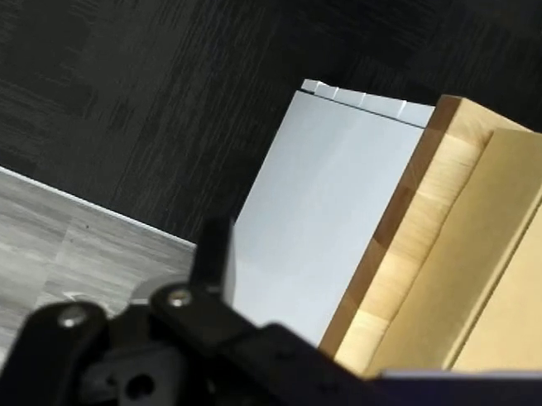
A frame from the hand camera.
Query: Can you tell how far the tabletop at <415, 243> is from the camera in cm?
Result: 38.9
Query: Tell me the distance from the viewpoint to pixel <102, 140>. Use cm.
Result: 119.8
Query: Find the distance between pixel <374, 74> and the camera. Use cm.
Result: 123.6
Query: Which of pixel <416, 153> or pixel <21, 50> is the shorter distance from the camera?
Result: pixel <416, 153>
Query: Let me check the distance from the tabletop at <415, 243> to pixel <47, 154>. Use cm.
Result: 96.7
